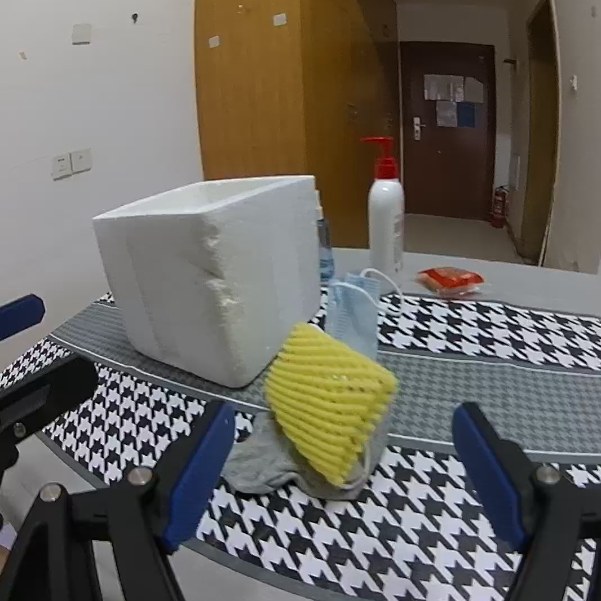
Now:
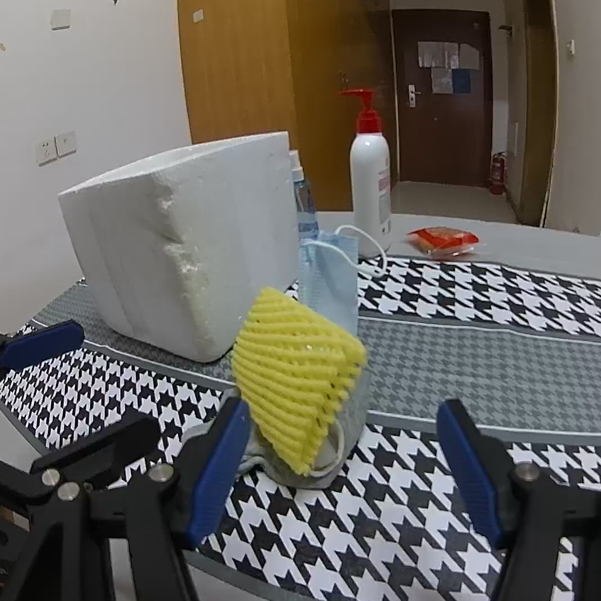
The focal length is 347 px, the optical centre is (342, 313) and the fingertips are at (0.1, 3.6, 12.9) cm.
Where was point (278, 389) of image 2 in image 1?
[316, 413]
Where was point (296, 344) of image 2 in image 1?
[334, 374]
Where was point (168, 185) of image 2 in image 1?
[215, 225]
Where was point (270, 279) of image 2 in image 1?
[296, 312]
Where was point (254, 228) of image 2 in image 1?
[284, 265]
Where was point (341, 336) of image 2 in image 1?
[376, 369]
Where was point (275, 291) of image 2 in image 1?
[309, 327]
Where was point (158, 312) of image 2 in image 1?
[191, 339]
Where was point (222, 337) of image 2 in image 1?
[252, 365]
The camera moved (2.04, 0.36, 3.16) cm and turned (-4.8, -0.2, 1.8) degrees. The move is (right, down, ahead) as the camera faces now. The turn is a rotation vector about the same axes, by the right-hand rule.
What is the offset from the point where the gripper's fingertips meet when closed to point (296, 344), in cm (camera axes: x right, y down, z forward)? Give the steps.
In image 1: (334, 374)
Lens distortion: small
With the camera's turn undone = (334, 374) rotated by (4.8, 0.2, -1.8) degrees = (337, 345)
Disparity in x = 337 - 296 = 41 px
Pixels from centre = 337 - 342 = -5 px
Depth = (focal length * move right - pixels from centre * move ahead) / disparity = (347 * 2.04 - (-5) * 3.16) / 41 = (707.88 - (-15.8)) / 41 = 723.68 / 41 = 17.7 cm
Right of the camera = (x - centre x) * depth / focal length = (296 - 342) * 17.7 / 347 = -2.3 cm
Down from the camera = (y - centre y) * depth / focal length = (344 - 313) * 17.7 / 347 = 1.6 cm
Offset = (right, down, depth) - fingertips = (-2.3, 1.6, 17.7) - (0.1, 3.6, 12.9) = (-2.4, -2.0, 4.8) cm
Between the fingers? no
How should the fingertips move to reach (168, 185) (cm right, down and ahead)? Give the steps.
In image 1: (215, 225)
Lens distortion: too large to triangulate
Depth: about 19.1 cm
Right of the camera: about -11.2 cm
Down from the camera: about -8.2 cm
Offset = (right, down, depth) - fingertips = (-11.2, -8.2, 19.1) - (0.1, 3.6, 12.9) = (-11.3, -11.8, 6.2) cm
Between the fingers? no
